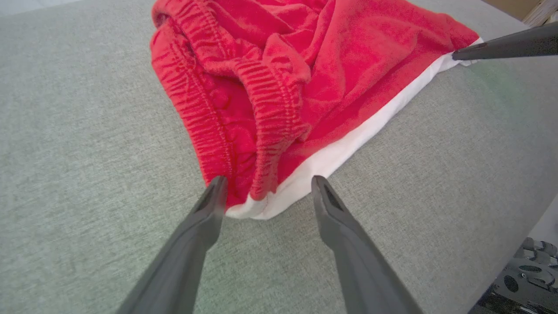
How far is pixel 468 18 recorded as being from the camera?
0.900ft

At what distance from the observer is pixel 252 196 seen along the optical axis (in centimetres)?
10.7

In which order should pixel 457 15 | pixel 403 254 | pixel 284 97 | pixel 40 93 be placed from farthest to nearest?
pixel 457 15, pixel 40 93, pixel 403 254, pixel 284 97

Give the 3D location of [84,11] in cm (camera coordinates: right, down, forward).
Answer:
(-18.0, -13.0, 19.0)

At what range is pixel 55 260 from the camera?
9.9 cm

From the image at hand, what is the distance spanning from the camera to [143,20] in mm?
191

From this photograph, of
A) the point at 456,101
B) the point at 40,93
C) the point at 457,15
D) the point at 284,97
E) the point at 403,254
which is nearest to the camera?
the point at 284,97

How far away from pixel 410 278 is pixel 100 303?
0.160 m

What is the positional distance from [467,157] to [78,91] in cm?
29.5

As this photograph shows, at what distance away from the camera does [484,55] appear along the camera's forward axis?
0.651 ft

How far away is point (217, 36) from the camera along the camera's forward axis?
10.4 centimetres

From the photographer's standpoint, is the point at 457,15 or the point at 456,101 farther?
the point at 457,15

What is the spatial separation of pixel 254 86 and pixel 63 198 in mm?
120

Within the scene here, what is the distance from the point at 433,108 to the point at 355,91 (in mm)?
81

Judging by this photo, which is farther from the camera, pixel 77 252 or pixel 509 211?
pixel 509 211

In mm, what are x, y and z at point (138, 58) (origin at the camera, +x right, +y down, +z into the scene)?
(-111, -74, 168)

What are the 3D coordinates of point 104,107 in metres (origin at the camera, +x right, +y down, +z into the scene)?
(-0.117, -0.030, 0.142)

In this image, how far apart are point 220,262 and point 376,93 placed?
0.532 ft

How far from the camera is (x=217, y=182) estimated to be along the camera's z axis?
0.092 metres

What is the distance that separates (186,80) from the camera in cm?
10.0

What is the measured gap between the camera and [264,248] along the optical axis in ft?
0.381

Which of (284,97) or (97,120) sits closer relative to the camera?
(284,97)
